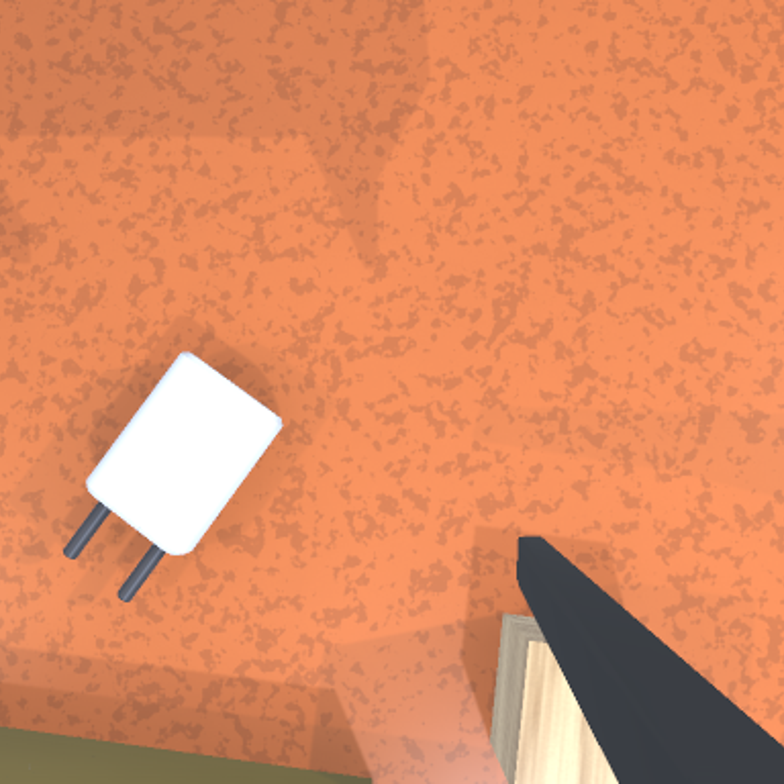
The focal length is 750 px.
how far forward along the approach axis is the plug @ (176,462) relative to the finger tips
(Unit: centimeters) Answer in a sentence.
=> Along where the gripper points, the separation between its tips and the plug @ (176,462) is 8.0 centimeters.
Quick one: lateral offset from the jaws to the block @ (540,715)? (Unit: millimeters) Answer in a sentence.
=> Centering the tool tip on the block @ (540,715) calls for a sideways translation of 61 millimeters to the right.
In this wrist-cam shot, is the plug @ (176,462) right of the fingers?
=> no
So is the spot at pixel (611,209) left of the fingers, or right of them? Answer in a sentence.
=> Compared with the jaws, the spot at pixel (611,209) is off to the right.
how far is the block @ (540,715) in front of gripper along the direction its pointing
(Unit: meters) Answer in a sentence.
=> The forward distance from the fingertips along the tool axis to the block @ (540,715) is 0.039 meters.
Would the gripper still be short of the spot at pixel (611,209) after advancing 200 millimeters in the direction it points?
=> no
